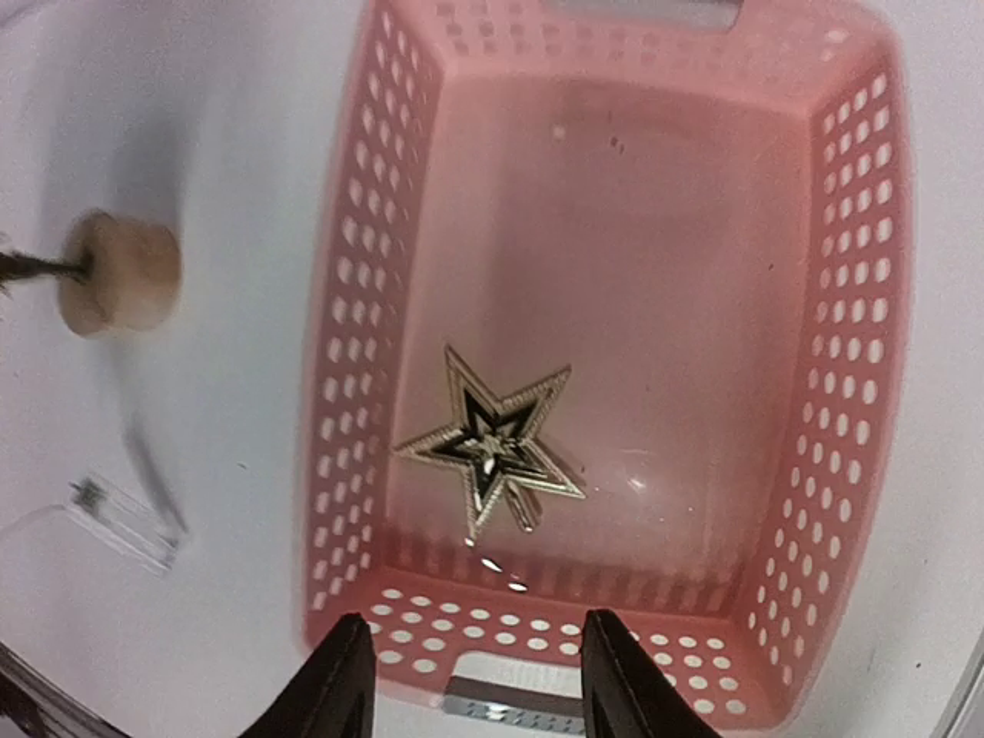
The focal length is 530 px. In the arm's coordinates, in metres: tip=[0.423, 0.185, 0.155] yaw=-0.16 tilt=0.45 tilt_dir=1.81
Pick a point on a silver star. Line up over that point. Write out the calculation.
Silver star: pixel (489, 442)
Spot straight below the gripper: (539, 463)
Offset right in the image ≈ -0.023 m
Offset up in the image ≈ 0.010 m
Image right, in the arm's axes = (cos(yaw), sin(yaw)) = (cos(-0.16), sin(-0.16)) = (0.987, -0.159)
Image up, in the arm's axes = (-sin(yaw), cos(yaw)) = (0.159, 0.987)
Move = offset right × image right + offset up × image up = -0.023 × (0.987, -0.159) + 0.010 × (0.159, 0.987) = (-0.021, 0.014) m
Goal = tip + move = (0.423, 0.185) + (-0.021, 0.014) = (0.402, 0.199) m
Distance to move = √((-0.021)² + 0.014²) = 0.025 m
Lined up before the move (within 0.02 m)? 0.025 ≥ 0.02, so no
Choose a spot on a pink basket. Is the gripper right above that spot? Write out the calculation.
Pink basket: pixel (654, 206)
Spot straight below the gripper: (539, 463)
Offset right in the image ≈ 0.057 m
Offset up in the image ≈ 0.120 m
Image right, in the arm's axes = (cos(yaw), sin(yaw)) = (cos(-0.16), sin(-0.16)) = (0.987, -0.159)
Image up, in the arm's axes = (-sin(yaw), cos(yaw)) = (0.159, 0.987)
Move = offset right × image right + offset up × image up = 0.057 × (0.987, -0.159) + 0.120 × (0.159, 0.987) = (0.075, 0.109) m
Goal = tip + move = (0.423, 0.185) + (0.075, 0.109) = (0.498, 0.294) m
Distance to move = √(0.075² + 0.109²) = 0.132 m
Lined up (within 0.02 m)? 0.132 ≥ 0.02, so no
